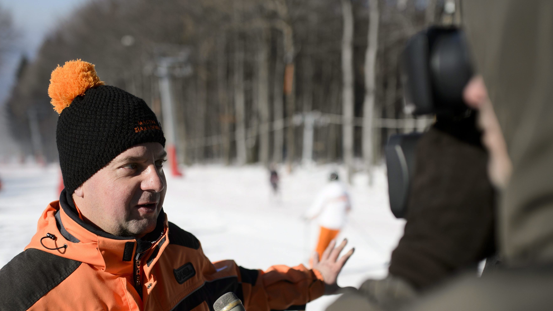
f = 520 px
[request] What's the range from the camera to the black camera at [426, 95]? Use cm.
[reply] 78.3 centimetres.
